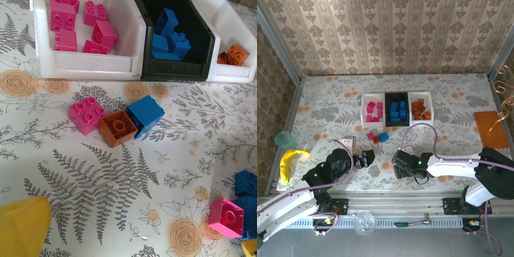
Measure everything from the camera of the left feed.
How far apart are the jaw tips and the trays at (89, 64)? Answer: It's 19.7 cm.
